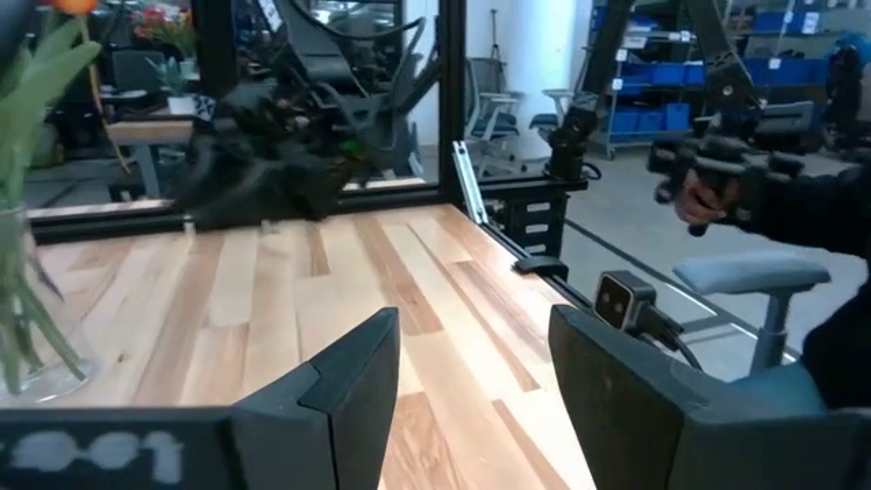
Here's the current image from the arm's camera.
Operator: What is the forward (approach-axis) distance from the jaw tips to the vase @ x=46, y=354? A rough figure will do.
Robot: I'd say 19 cm.
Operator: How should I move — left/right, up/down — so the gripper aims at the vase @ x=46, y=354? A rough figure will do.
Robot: Just 31 cm left and 13 cm down.
